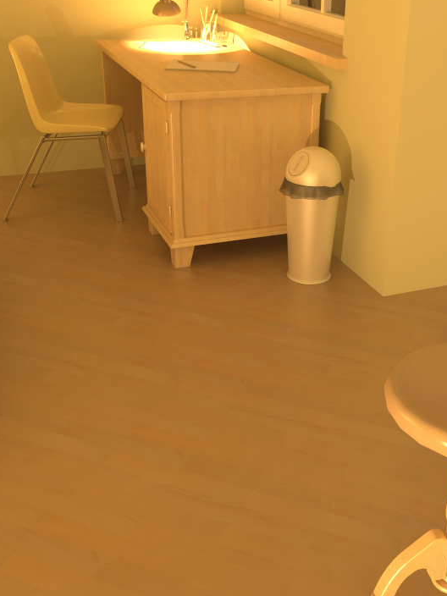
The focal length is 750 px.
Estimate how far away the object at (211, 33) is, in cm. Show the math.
Edges: (198, 39), (228, 38)
Actual size: about 15.6 cm
Size in pixels = sqrt((228 - 198)^2 + (39 - 38)^2) = 30 px
Depth = focal length * actual size / size in pixels = 750 * 15.6 / 30 = 390.0 cm
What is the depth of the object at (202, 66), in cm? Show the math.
Edges: (166, 64), (237, 68)
Actual size: about 31.2 cm
Size in pixels = sqrt((237 - 166)^2 + (68 - 64)^2) = 71 px
Depth = focal length * actual size / size in pixels = 750 * 31.2 / 71 = 329.6 cm
